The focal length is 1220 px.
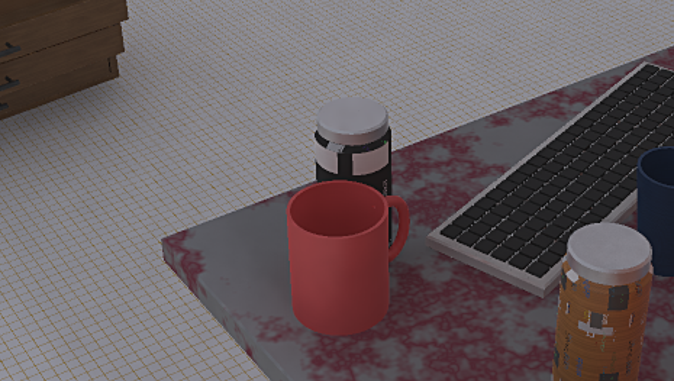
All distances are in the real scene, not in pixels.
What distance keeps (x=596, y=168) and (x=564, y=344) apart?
0.330 m

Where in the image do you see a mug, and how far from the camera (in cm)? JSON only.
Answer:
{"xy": [342, 265], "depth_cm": 101.1}

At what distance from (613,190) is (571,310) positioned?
306mm

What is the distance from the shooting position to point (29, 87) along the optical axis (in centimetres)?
255.4

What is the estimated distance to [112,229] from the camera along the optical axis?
7.307 ft

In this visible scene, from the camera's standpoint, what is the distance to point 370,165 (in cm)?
106.7

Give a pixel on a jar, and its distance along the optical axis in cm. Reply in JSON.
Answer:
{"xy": [602, 317], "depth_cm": 90.1}

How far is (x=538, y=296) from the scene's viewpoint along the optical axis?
42.70 inches

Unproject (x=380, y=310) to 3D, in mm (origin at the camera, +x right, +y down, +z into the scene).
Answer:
(38, 104, 1061)

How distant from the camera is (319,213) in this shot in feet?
3.535

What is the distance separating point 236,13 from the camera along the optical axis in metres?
2.948

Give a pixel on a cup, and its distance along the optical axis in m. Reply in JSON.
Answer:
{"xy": [673, 206], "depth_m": 1.052}

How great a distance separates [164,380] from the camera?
1.895 metres

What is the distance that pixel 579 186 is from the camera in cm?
120.0

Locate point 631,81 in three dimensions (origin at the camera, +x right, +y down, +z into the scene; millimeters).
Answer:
(333, -123, 1370)

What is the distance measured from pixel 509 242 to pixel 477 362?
0.151 m
